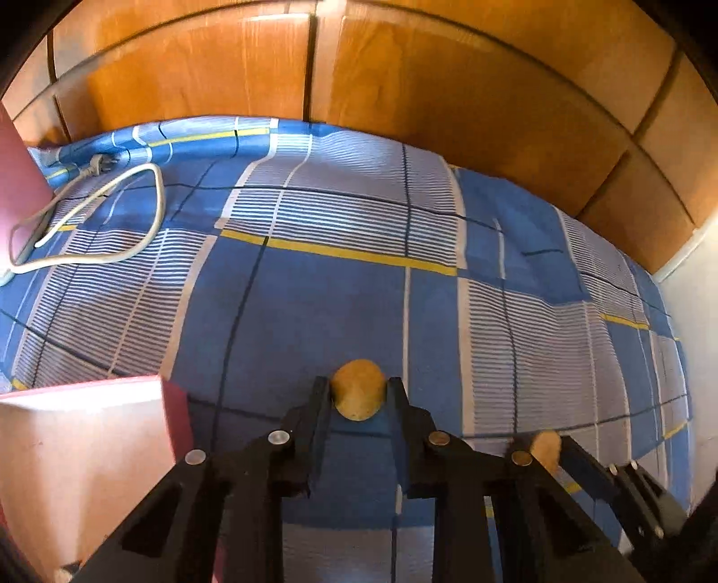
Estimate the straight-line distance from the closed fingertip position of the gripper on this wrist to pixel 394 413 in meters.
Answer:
0.04

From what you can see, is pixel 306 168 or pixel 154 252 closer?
pixel 154 252

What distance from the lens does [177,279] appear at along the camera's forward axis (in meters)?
0.14

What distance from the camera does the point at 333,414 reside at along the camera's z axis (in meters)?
0.13

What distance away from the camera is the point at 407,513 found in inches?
4.39

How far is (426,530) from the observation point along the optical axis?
4.21 inches

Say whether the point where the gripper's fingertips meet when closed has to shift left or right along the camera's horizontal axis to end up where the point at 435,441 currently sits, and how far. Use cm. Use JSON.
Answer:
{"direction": "right", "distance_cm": 2.4}

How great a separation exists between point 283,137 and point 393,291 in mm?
199

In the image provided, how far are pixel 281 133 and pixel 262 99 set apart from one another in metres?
0.05

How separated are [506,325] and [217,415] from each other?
18.7 centimetres

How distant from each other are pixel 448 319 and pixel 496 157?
0.726ft

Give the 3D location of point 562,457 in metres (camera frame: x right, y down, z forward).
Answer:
(0.122, 0.086, 0.112)

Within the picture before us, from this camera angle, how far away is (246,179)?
0.627 feet

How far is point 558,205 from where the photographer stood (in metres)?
0.28

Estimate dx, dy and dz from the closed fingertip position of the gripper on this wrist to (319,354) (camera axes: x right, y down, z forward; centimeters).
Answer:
(-1.9, -1.3, 1.3)

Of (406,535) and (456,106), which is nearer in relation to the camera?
(406,535)

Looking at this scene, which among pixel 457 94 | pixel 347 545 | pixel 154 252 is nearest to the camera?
pixel 347 545

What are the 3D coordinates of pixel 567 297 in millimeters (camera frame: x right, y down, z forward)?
(185, -13, 190)

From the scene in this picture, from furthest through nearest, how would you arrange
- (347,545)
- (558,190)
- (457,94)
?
(558,190) → (457,94) → (347,545)

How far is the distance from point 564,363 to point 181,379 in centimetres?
25.9

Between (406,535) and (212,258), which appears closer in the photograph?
(406,535)

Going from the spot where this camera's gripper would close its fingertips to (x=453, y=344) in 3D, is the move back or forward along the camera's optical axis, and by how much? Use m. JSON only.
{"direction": "forward", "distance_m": 0.031}

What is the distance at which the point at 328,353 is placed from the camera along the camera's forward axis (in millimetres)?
145

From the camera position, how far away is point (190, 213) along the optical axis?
16.9 centimetres

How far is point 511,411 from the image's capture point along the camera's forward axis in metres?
0.15

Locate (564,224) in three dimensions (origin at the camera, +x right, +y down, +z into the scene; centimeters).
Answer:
(24.1, -10.3, 24.1)

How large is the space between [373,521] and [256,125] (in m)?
0.33
